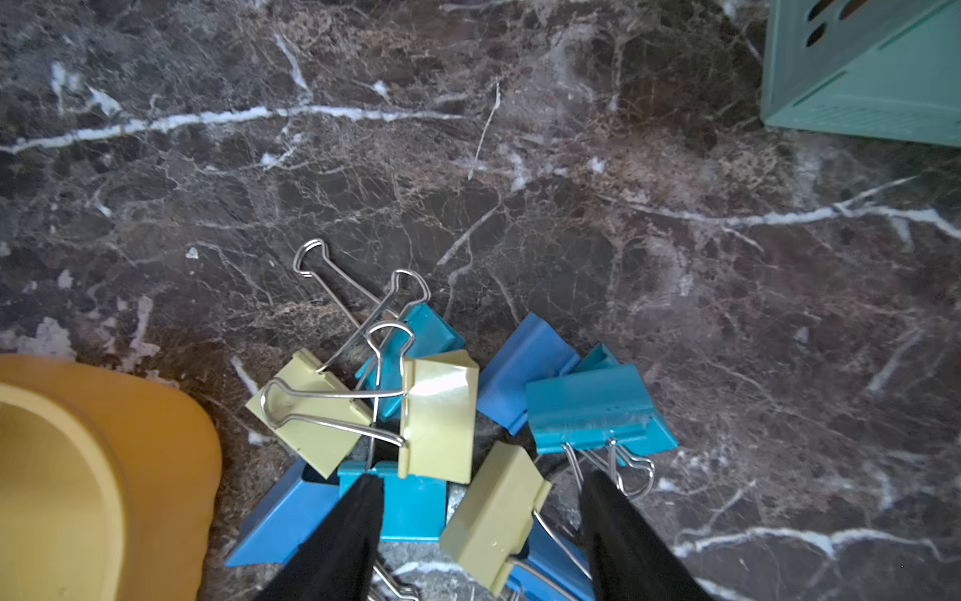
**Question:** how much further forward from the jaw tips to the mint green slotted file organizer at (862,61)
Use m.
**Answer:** 0.103m.

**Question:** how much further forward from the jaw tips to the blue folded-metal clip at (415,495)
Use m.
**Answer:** 0.040m.

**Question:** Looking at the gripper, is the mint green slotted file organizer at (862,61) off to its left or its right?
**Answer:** Right.

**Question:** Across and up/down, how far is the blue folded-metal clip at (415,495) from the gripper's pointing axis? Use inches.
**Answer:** Left: 1.2in and down: 2.3in.

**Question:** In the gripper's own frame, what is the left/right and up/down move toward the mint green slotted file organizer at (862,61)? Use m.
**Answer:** Right: 0.156m and up: 0.109m.

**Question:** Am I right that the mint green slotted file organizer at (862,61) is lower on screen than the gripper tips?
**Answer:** No.

